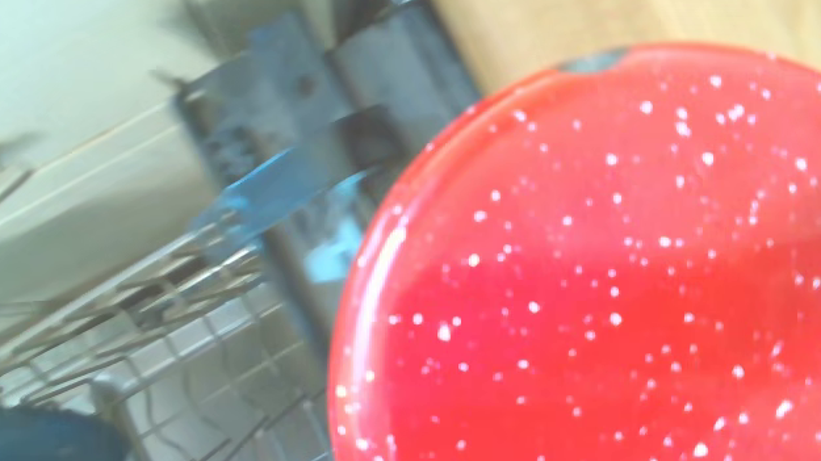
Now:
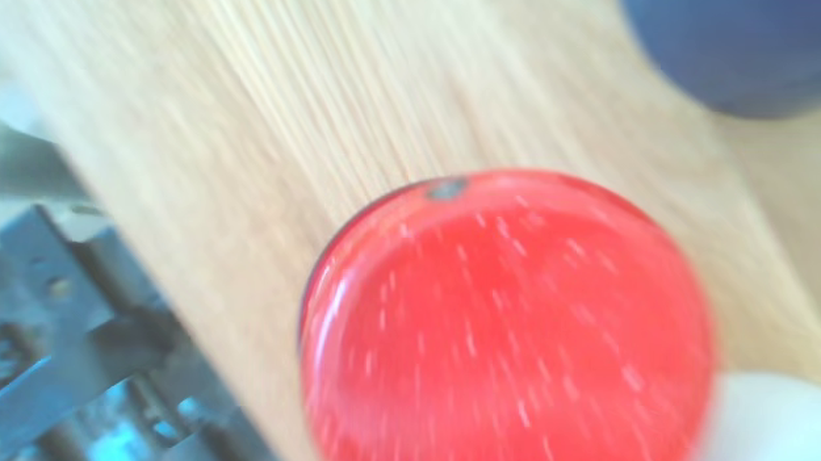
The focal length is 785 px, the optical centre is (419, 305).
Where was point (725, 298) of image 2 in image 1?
out of view
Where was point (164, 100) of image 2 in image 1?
out of view
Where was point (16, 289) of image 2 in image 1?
[259, 92]
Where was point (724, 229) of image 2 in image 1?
out of view
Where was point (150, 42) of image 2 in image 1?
out of view
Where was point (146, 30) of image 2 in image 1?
out of view
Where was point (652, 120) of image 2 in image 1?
out of view
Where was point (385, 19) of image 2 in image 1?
out of view
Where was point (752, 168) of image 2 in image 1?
out of view
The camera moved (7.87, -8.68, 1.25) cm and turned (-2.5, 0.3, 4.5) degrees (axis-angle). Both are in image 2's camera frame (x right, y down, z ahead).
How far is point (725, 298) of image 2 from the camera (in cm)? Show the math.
Same point in image 1: out of view, so can't triangulate
Depth: about 22.2 cm
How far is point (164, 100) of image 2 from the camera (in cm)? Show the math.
Same point in image 1: out of view, so can't triangulate
Depth: about 21.1 cm
